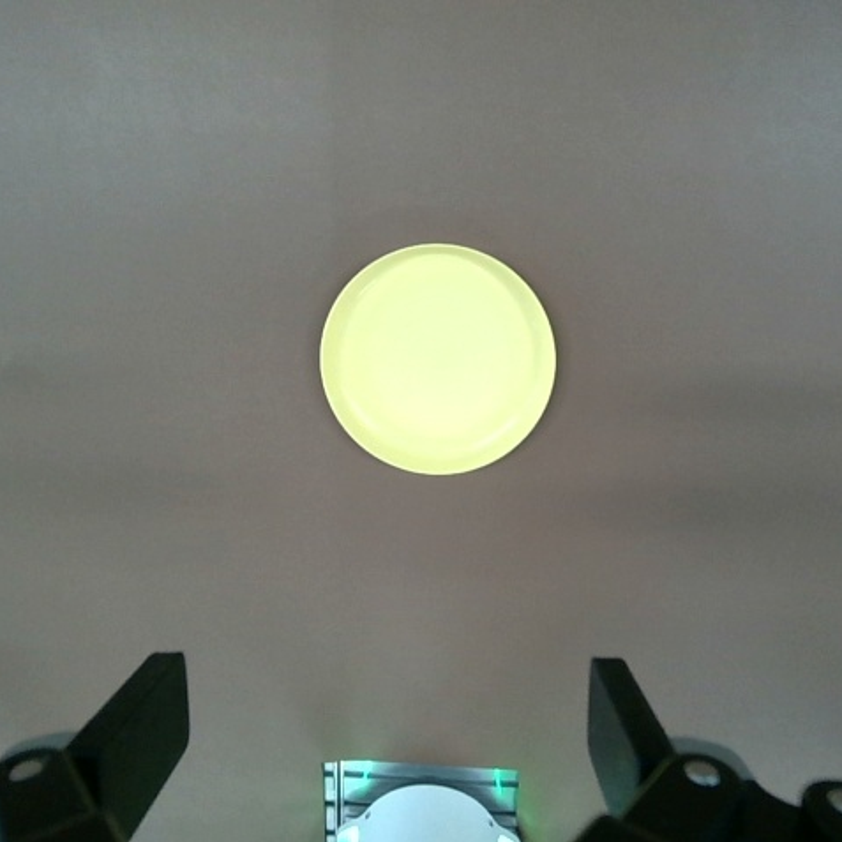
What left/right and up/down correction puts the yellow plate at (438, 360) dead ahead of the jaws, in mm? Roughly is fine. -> Right: 13 millimeters, then up: 67 millimeters.
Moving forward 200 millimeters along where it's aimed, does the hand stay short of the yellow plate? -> Yes.
